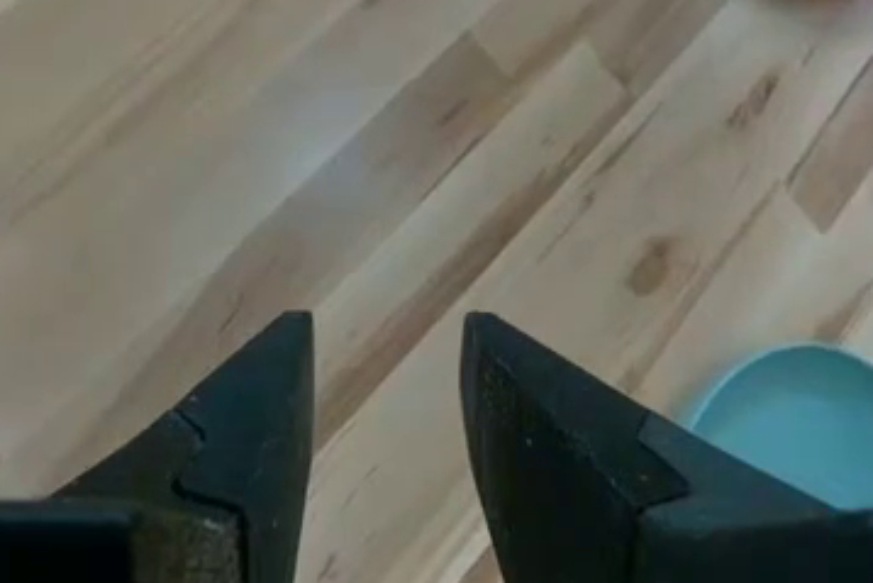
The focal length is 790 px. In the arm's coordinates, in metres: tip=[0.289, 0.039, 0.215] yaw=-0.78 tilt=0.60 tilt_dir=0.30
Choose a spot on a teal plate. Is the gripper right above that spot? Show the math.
Teal plate: pixel (805, 413)
Going straight down, the gripper lands at: (182, 353)
Offset right in the image ≈ 0.329 m
Offset up in the image ≈ -0.033 m
Image right, in the arm's axes = (cos(yaw), sin(yaw)) = (cos(-0.78), sin(-0.78)) = (0.711, -0.703)
Image up, in the arm's axes = (-sin(yaw), cos(yaw)) = (0.703, 0.711)
Move = offset right × image right + offset up × image up = 0.329 × (0.711, -0.703) + (-0.033) × (0.703, 0.711) = (0.211, -0.255) m
Goal = tip + move = (0.289, 0.039) + (0.211, -0.255) = (0.500, -0.216) m
Length of the move = √(0.211² + (-0.255)²) = 0.331 m
Lined up (within 0.02 m)? 0.331 ≥ 0.02, so no
